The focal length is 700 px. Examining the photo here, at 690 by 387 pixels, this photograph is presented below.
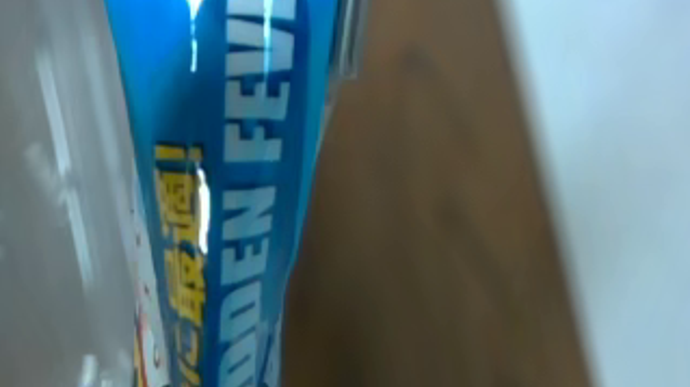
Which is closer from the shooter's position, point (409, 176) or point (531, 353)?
point (409, 176)

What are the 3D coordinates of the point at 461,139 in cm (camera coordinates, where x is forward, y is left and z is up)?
(50.3, -7.7, 3.7)

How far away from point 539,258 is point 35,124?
36.7 centimetres

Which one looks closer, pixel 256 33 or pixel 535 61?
pixel 256 33

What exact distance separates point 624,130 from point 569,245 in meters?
0.098

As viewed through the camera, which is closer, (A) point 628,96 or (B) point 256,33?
(B) point 256,33

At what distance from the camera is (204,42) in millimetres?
65

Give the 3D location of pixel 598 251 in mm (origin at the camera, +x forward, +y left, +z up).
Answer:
(536, -174, -41)

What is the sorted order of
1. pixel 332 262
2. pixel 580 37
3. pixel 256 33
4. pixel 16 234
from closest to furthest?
pixel 256 33 < pixel 16 234 < pixel 332 262 < pixel 580 37

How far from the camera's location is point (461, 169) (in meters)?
0.501

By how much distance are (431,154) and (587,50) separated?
125 millimetres

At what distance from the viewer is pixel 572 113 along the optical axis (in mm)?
523

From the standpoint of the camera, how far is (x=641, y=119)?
0.486 m

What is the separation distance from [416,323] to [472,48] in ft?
0.646

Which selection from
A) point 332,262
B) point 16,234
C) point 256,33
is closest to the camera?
point 256,33

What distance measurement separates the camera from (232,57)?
6.5cm

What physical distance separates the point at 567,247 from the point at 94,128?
0.363 meters

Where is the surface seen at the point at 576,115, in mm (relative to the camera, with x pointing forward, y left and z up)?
(522, -156, 54)

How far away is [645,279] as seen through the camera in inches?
20.15

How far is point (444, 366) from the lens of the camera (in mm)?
478

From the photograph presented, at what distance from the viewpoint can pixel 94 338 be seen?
342mm

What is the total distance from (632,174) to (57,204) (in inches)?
14.52

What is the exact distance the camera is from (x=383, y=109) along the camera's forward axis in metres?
0.465
